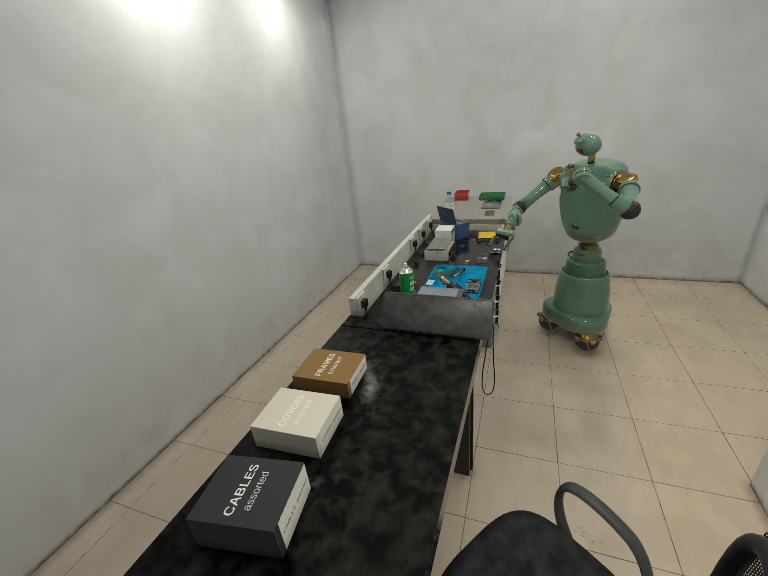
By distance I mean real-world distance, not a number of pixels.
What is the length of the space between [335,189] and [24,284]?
107.16 inches

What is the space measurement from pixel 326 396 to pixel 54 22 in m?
1.930

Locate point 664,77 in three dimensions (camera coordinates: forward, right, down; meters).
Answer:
(2.835, 2.181, -1.637)

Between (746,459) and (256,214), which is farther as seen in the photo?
(256,214)

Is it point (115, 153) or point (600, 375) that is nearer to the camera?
point (115, 153)

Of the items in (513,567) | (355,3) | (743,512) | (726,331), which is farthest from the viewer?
(355,3)

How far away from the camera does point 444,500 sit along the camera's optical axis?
2.799 feet

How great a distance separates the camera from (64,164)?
1.594 meters

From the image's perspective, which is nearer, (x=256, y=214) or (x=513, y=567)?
(x=513, y=567)

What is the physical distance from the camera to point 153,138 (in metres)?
1.959

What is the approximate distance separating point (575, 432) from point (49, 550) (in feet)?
8.513

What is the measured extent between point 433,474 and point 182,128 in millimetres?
2252

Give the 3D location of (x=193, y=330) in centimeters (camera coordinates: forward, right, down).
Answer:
(228.1, -119.2, 26.6)

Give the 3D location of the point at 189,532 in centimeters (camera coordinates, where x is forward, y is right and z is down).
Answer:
(82.0, -43.8, 55.0)

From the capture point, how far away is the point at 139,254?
6.332ft

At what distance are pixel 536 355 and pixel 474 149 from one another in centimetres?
205.8

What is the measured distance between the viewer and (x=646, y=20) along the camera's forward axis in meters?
2.734

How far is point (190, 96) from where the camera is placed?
2.151 metres

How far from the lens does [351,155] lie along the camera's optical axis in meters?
3.993

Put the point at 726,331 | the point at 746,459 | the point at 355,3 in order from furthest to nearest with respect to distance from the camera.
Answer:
the point at 355,3
the point at 726,331
the point at 746,459

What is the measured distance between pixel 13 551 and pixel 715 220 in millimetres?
4944

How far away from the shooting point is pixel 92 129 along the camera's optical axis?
1.685 meters

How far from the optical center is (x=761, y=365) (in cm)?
229.9
